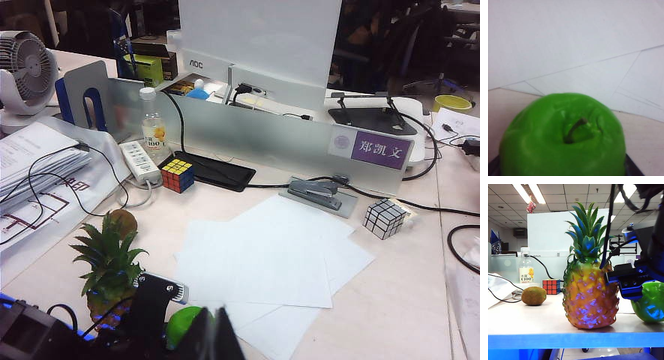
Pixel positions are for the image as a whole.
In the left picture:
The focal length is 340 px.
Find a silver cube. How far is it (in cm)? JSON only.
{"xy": [385, 218], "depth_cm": 73.4}
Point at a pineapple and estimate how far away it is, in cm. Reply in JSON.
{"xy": [109, 262], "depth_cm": 45.5}
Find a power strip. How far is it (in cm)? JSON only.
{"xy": [141, 162], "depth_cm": 91.1}
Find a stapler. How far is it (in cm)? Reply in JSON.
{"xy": [316, 194], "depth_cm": 85.4}
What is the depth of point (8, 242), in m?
0.69
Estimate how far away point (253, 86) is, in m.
1.05
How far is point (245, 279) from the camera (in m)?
0.66
